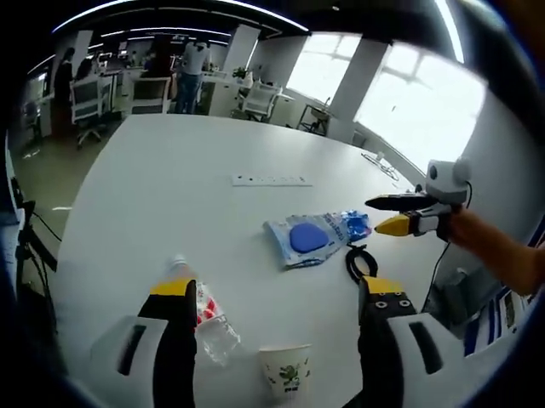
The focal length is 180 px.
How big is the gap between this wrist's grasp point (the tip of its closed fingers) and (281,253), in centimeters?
23.1

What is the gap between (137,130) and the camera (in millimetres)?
519

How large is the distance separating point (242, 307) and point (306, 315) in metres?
0.116

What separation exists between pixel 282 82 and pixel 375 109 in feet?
9.461

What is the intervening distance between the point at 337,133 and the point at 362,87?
5.589 ft

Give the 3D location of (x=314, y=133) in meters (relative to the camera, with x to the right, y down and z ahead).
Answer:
(0.663, -1.243, 3.000)

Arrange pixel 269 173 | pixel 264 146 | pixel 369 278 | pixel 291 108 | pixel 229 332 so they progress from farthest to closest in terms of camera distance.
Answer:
pixel 291 108 → pixel 264 146 → pixel 269 173 → pixel 229 332 → pixel 369 278

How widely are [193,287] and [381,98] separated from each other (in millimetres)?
3121

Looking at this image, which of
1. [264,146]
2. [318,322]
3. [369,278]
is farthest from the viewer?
[264,146]

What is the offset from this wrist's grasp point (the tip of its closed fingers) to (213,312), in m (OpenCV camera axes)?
(-0.077, 0.087, 0.057)

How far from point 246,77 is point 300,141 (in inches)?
103.40

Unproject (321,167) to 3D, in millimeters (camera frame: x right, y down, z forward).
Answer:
(200, -161, 792)

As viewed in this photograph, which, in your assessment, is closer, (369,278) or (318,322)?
(369,278)

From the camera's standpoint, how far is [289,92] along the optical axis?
382.9cm

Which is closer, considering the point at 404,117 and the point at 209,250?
the point at 209,250

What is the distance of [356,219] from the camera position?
511mm

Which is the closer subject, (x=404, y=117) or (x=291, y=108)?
(x=404, y=117)

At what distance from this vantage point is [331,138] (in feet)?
4.831

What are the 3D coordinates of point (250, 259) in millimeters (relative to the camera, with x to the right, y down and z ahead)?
(-51, 109, 322)

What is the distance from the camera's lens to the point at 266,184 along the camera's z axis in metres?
0.527

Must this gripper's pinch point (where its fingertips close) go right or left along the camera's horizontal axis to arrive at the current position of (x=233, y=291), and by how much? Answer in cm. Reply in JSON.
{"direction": "left", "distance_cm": 7.0}

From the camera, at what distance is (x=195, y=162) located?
1.601 feet

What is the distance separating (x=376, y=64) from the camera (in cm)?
193.5

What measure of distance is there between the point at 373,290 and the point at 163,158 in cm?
57.5

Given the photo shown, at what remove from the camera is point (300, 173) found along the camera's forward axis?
0.658 meters

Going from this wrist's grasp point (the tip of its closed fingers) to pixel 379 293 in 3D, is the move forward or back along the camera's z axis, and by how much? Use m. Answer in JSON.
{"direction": "back", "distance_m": 0.042}

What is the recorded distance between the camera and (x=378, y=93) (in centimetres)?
213.0
